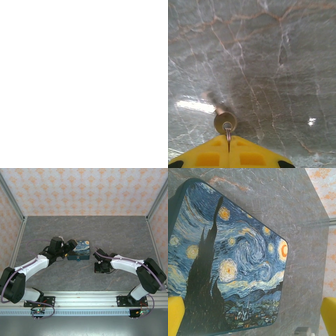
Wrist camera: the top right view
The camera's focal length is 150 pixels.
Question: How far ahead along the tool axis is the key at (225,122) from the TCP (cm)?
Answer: 1.0 centimeters or so.

